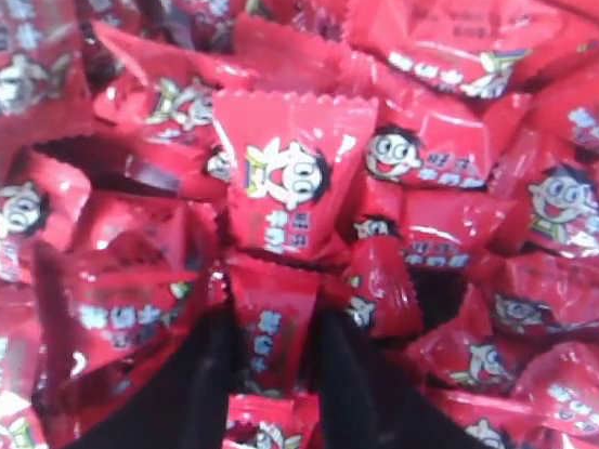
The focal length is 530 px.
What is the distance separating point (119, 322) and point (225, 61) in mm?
54

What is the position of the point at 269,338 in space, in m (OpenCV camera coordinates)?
(-0.006, 0.024, 0.112)

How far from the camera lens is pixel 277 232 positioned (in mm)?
107

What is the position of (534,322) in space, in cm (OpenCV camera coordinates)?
(5.2, 2.2, 12.3)

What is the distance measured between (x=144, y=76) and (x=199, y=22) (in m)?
0.02

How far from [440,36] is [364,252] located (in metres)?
0.05

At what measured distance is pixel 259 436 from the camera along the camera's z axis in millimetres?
124

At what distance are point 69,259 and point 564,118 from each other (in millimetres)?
103

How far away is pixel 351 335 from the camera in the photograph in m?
0.10

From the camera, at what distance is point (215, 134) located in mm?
108

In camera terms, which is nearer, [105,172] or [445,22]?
[445,22]

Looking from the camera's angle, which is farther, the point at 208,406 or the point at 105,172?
the point at 105,172

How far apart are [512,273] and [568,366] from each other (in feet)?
0.09

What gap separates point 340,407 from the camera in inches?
3.82

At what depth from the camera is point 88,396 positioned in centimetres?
11.3

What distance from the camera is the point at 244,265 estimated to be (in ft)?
0.36

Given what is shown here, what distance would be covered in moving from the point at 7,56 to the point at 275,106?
0.146 ft

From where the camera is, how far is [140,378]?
115mm

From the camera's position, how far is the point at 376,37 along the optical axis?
10.0cm

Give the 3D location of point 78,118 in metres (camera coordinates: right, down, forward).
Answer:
(-0.045, -0.021, 0.106)
